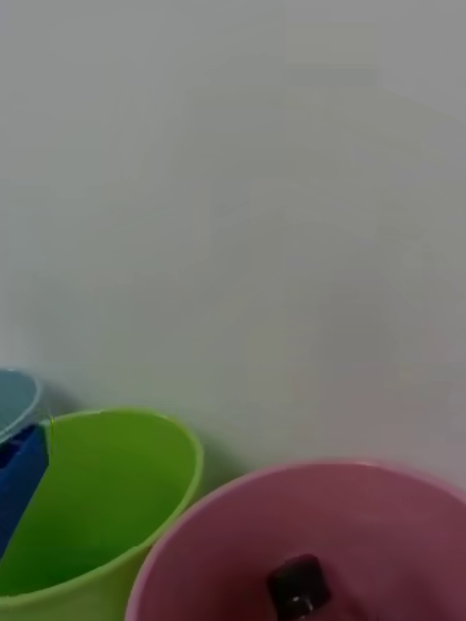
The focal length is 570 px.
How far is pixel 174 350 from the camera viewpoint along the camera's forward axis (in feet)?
1.275

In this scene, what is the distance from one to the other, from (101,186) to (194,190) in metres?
0.081

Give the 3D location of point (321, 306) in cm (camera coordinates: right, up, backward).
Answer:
(4.8, 0.2, -30.6)

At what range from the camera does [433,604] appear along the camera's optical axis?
11.45 inches

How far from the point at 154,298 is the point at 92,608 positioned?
18.6cm

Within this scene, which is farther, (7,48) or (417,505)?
(7,48)

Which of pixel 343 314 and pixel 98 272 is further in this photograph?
pixel 98 272

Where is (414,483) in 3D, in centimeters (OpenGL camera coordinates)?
(9.2, -8.8, -28.8)

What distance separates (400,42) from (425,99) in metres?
0.027

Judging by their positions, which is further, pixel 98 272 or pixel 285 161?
pixel 98 272

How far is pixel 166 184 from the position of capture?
34.5 centimetres

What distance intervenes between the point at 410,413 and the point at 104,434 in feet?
0.737

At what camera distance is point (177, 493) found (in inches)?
15.87

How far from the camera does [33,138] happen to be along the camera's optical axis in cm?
40.1

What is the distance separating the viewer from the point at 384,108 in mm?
251

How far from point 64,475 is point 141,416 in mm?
78

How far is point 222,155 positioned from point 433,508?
0.215 m

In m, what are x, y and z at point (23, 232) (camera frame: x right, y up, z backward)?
(-0.164, 0.062, -0.447)

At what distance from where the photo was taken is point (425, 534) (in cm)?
28.8

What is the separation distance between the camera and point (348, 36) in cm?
25.0

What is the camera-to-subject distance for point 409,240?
0.264m
